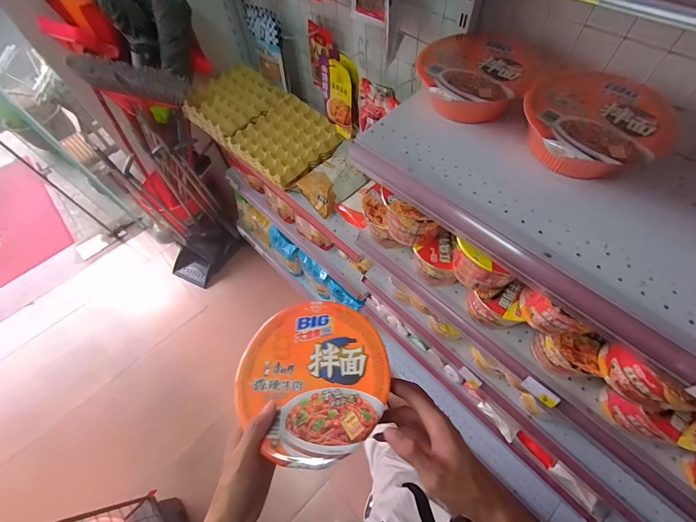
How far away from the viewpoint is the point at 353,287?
1.13 m

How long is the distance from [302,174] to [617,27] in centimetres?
72.8

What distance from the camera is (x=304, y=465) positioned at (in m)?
0.33

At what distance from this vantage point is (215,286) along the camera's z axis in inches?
63.88

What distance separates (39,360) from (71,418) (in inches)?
13.40

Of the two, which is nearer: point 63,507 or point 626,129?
point 626,129

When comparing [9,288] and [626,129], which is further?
[9,288]

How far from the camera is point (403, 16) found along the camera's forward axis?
2.050 feet

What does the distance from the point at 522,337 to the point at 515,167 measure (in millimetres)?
335

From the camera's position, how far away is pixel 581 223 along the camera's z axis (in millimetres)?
405

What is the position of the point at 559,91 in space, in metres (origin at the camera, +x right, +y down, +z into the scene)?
(0.303, -0.243, 0.444)

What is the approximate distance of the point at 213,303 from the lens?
1592 millimetres

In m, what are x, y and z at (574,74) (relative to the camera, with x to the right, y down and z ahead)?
(0.340, -0.280, 0.466)

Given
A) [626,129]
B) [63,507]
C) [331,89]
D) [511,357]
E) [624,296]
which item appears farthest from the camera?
[63,507]

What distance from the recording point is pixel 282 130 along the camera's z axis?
100.9 cm

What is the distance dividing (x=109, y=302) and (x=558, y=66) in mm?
1920

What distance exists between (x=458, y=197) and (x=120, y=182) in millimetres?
1693

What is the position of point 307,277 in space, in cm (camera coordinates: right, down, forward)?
(-17.9, 7.3, 136.4)

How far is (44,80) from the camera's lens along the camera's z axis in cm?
168.7

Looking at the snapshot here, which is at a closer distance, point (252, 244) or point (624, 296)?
point (624, 296)

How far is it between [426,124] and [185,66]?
0.95m

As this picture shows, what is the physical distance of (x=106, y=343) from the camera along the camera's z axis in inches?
57.52

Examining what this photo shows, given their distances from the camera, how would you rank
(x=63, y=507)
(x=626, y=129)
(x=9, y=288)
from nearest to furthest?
1. (x=626, y=129)
2. (x=63, y=507)
3. (x=9, y=288)
